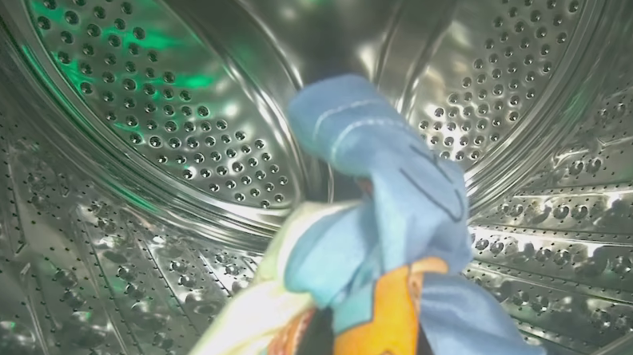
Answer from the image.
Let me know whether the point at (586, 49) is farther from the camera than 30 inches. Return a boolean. false
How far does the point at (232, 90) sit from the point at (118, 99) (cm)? The distance is about 10.1 centimetres.
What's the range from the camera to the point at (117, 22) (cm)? 34.7 centimetres or so.
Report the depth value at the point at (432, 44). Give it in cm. About 33.9 centimetres.
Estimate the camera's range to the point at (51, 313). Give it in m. It's roughly 0.262 metres from the lens.
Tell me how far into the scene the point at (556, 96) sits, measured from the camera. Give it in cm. Roughly 35.8 centimetres.
